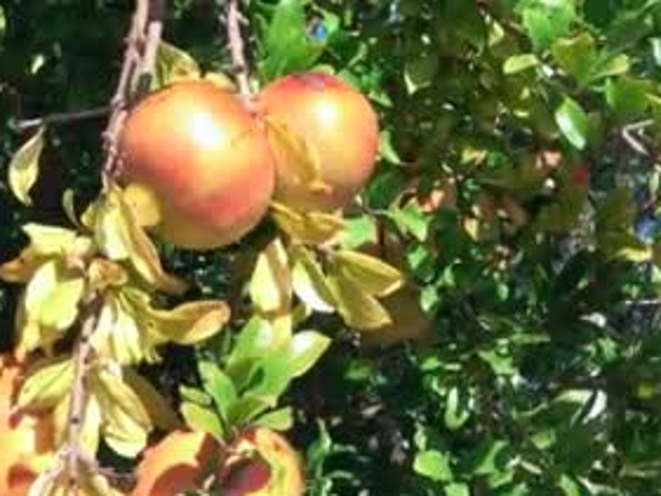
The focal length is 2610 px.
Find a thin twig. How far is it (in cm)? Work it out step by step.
Position in the image: (62, 118)
Endpoints: (15, 128), (111, 109)
Size in the image = √((111 − 15)² + (128 − 109)²) = 98 px
Actual size ≈ 5.2 cm
Depth = focal length × actual size ÷ size in the image = 2610 × 5.2 ÷ 98 = 138.5 cm
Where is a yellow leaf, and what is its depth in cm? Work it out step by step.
Position in the image: (130, 243)
Endpoints: (99, 200), (172, 292)
Size in the image = √((172 − 99)² + (292 − 200)²) = 117 px
Actual size ≈ 5.8 cm
Depth = focal length × actual size ÷ size in the image = 2610 × 5.8 ÷ 117 = 129.4 cm
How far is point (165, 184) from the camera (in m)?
1.29
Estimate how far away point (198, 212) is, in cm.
130.0
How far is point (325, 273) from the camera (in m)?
1.44
